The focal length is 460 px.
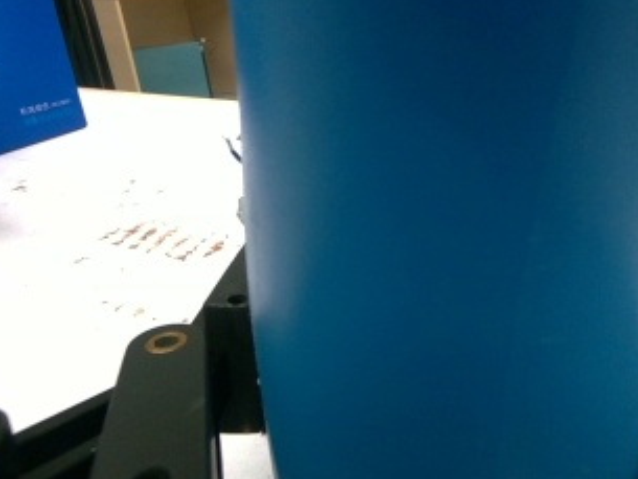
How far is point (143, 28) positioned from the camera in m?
2.676

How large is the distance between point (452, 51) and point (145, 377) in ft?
0.195

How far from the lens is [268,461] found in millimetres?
138

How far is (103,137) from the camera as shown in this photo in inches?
17.27

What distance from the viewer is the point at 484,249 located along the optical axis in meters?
0.041

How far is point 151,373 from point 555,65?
0.065 m

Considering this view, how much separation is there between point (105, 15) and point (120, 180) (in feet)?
8.516

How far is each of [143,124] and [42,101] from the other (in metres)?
0.083

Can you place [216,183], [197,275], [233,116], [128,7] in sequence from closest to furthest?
1. [197,275]
2. [216,183]
3. [233,116]
4. [128,7]

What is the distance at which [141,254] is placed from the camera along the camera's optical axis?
0.246 metres

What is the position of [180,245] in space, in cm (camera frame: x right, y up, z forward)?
(-7.3, -0.3, 25.0)

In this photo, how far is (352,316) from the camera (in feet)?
0.158

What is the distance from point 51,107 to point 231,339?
1.431 ft

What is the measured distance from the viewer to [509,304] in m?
0.043

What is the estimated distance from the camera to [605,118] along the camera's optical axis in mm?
36

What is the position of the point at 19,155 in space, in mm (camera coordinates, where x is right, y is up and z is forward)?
(-247, 70, 400)

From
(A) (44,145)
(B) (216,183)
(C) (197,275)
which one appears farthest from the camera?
(A) (44,145)

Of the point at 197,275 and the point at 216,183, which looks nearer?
the point at 197,275

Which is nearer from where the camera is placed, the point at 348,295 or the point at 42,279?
the point at 348,295

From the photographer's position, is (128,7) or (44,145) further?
(128,7)

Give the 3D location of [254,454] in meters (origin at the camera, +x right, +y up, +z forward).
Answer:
(-0.019, -0.065, 0.141)

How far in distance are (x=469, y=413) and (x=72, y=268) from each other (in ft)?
0.767

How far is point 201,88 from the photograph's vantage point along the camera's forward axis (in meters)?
2.945
